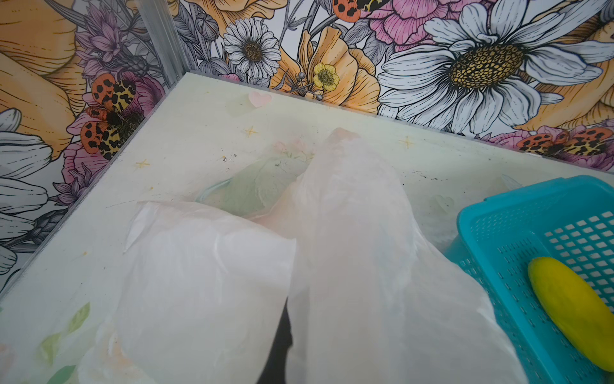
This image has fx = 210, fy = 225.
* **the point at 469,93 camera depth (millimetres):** 432
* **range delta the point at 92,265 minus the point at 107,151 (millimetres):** -123
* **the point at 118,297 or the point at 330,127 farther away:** point at 330,127
